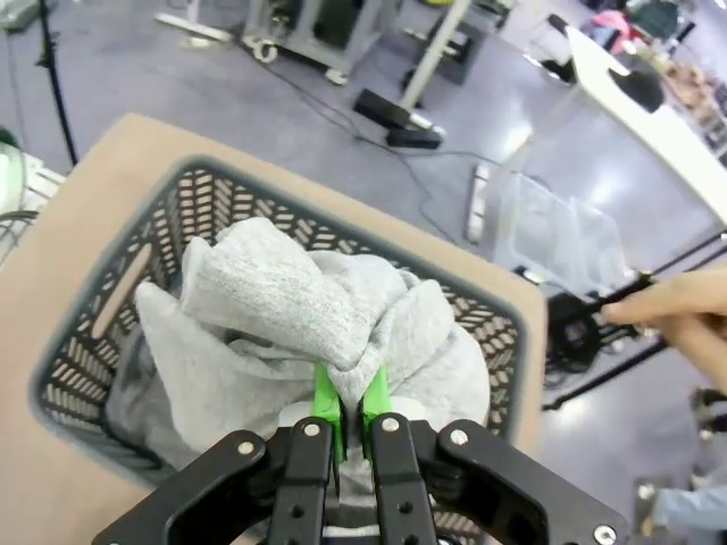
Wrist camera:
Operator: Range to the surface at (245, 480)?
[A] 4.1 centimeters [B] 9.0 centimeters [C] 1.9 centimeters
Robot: B
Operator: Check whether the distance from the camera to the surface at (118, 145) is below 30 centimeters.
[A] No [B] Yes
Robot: A
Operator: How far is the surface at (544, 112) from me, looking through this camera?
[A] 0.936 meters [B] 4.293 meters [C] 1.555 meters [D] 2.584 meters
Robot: D
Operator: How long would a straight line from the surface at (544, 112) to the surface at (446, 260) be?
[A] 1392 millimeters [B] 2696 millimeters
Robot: B
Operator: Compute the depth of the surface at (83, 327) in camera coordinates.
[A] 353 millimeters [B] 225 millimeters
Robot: B
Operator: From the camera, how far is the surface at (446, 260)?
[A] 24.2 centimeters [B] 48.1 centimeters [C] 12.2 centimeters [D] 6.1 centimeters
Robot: B
